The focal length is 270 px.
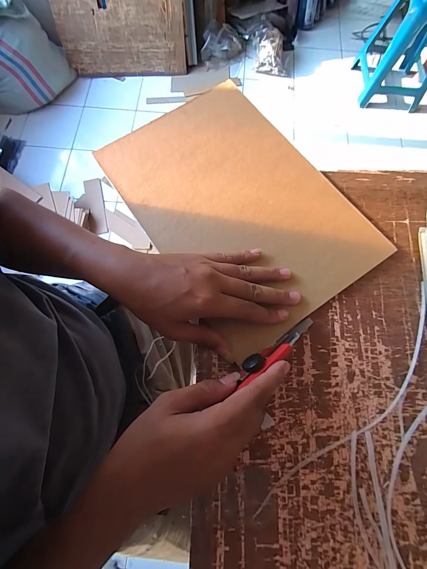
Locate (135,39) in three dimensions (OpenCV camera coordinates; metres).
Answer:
(-0.456, -1.440, 1.570)

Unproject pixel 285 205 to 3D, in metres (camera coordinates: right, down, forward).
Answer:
(0.091, -0.101, 0.340)

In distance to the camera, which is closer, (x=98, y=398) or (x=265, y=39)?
(x=98, y=398)

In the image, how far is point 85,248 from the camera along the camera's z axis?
0.291 metres

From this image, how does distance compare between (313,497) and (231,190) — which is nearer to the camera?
(313,497)

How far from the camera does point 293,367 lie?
290mm

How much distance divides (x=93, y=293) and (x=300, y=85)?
1976 mm

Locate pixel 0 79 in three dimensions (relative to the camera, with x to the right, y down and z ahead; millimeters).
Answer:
(-1157, -1113, 1450)

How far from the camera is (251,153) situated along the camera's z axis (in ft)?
1.196

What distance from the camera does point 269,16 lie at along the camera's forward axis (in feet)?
5.565

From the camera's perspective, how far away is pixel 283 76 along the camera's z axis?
65.88 inches

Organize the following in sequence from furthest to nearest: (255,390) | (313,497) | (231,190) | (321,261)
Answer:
(231,190)
(321,261)
(313,497)
(255,390)

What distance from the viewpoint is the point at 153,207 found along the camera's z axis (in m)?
0.346

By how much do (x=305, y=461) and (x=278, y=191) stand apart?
305 millimetres

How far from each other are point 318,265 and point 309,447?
0.194m

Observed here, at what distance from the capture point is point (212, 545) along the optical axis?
0.248 meters

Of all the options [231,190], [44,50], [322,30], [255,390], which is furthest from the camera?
[322,30]

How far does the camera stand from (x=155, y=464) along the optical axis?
7.78 inches

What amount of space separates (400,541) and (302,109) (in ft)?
6.546

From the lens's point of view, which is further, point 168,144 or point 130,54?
point 130,54

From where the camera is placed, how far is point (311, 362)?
29.1 cm

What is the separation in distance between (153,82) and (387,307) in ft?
6.670

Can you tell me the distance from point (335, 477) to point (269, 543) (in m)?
0.086
